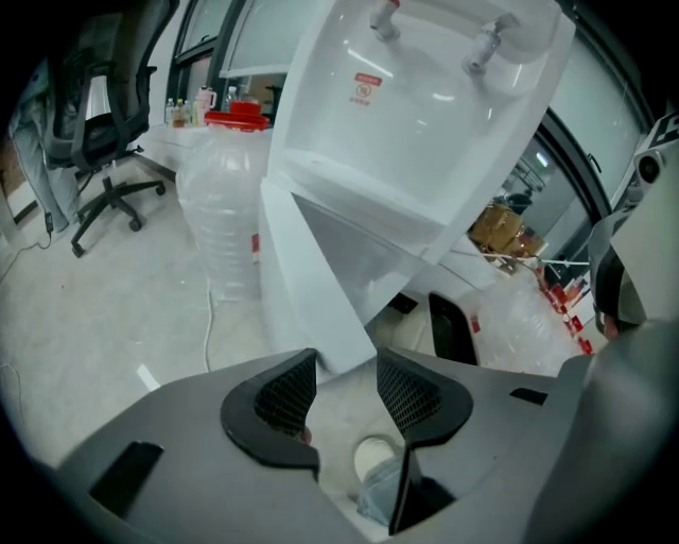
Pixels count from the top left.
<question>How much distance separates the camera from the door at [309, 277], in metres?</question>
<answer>0.118 m.</answer>
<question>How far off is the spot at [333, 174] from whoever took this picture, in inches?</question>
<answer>6.8 in.</answer>
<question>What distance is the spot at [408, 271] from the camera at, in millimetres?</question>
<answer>281 mm.</answer>
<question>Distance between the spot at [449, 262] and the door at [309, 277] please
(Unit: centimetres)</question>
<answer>52.8 cm.</answer>
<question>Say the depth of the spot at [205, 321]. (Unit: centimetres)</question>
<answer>39.2 cm.</answer>
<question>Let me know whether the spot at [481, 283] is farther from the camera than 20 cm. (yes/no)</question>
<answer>Yes.</answer>
